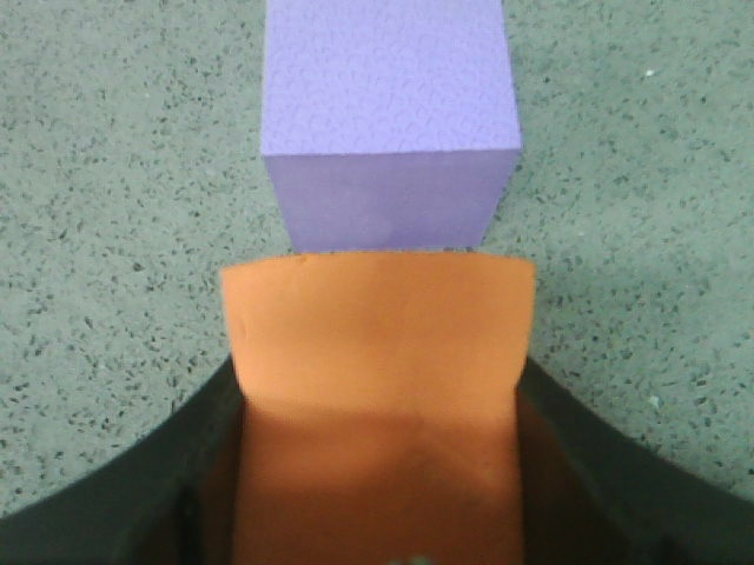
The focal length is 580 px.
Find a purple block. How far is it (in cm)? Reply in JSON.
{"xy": [391, 134], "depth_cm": 13.3}
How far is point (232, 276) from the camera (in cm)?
10.0
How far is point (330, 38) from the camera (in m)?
0.145
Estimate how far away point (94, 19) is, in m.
0.224
